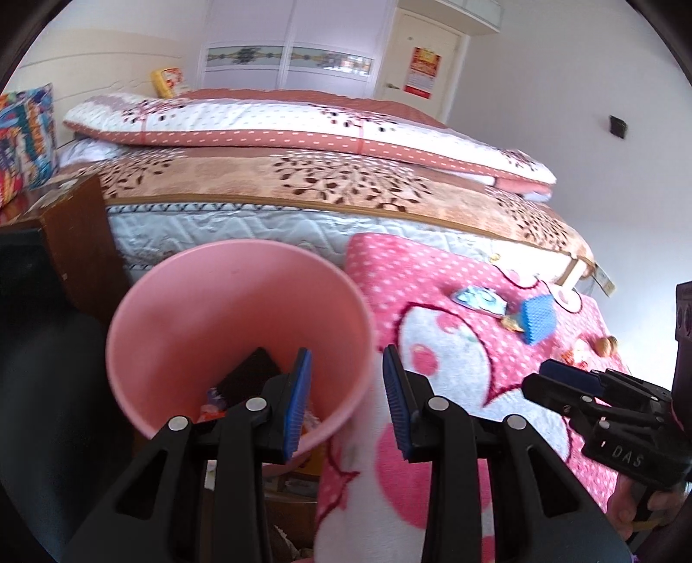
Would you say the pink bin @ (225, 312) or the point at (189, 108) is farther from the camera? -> The point at (189, 108).
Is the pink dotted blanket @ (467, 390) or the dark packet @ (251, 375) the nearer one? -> The pink dotted blanket.
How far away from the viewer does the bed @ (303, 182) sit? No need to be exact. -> Approximately 497 millimeters.
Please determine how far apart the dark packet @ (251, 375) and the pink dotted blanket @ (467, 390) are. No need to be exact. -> Approximately 276 millimeters.
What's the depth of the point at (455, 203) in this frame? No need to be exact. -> Approximately 590 millimeters.
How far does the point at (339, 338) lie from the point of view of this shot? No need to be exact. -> Approximately 251 millimeters.
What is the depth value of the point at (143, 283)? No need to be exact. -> Approximately 196 millimeters.
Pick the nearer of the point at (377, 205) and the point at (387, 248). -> The point at (387, 248).
